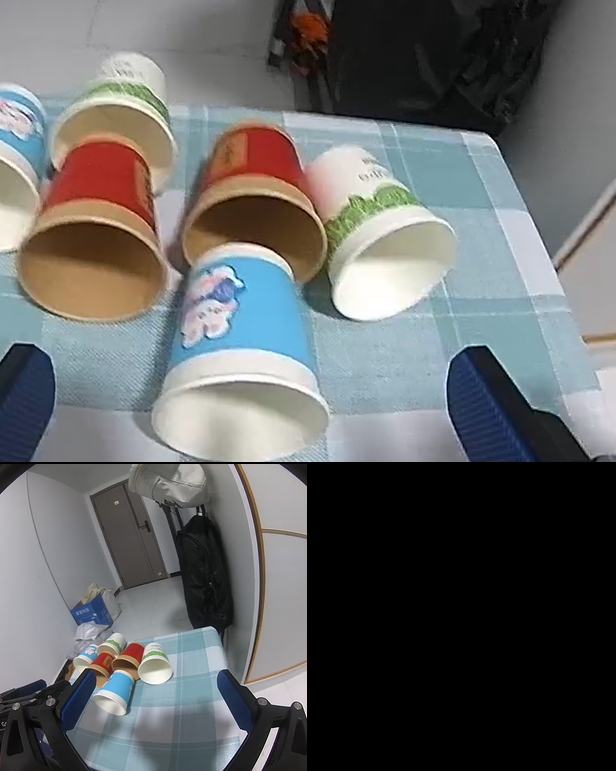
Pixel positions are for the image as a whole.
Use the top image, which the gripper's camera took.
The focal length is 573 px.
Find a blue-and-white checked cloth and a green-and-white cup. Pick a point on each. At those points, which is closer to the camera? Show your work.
Blue-and-white checked cloth: at (417, 171), depth ~ 39.2 cm
Green-and-white cup: at (380, 230), depth ~ 25.9 cm
Compare the depths: 25.9 < 39.2
Closer to the camera: green-and-white cup
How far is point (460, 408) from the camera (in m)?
0.100
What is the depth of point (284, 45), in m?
1.132
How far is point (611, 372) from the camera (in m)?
0.797
